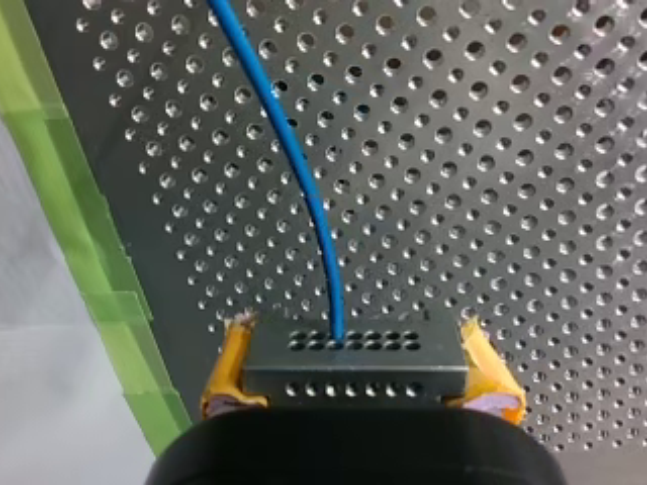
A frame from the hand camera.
Query: Give me the depth of the spot at [15, 292]. Measure in centimeters.
Result: Around 42.6cm
Query: Depth reading at the dark connector at [356, 366]? Measure in centimeters.
Result: Around 10.7cm
Query: If you measured straight from the dark connector at [356, 366] to the spot at [385, 376] with a ruler, what would you get? Measure in centimeters.
Result: Around 0.5cm
Query: Which one is deeper in the image, the spot at [215, 267] or the spot at [231, 120]?
Result: The spot at [215, 267]
Query: Tell me the distance from the camera to the spot at [385, 376]. Measure in centimeters.
Result: Around 10.7cm
Query: distance from the spot at [231, 120] to the spot at [500, 158]? Measure in centimeters.
Result: Around 14.7cm
Query: What's the spatial distance between the spot at [15, 292] and the spot at [51, 457]? Measure in centimeters.
Result: Around 17.6cm
Query: Farther one, the spot at [500, 158] or the spot at [156, 320]?
Result: The spot at [156, 320]
